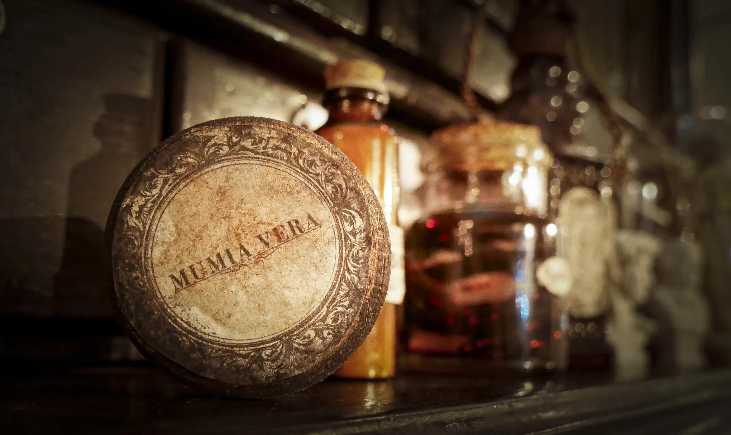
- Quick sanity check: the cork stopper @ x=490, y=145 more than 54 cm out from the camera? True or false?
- False.
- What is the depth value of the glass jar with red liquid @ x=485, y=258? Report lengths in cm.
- About 35.1 cm from the camera.
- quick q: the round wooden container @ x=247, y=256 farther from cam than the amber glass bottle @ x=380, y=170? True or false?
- False.
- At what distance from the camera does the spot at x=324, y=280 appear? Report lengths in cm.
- It's about 25.2 cm away.
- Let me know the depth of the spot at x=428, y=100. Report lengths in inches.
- Its depth is about 17.4 in.
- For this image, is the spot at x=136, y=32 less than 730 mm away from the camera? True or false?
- True.
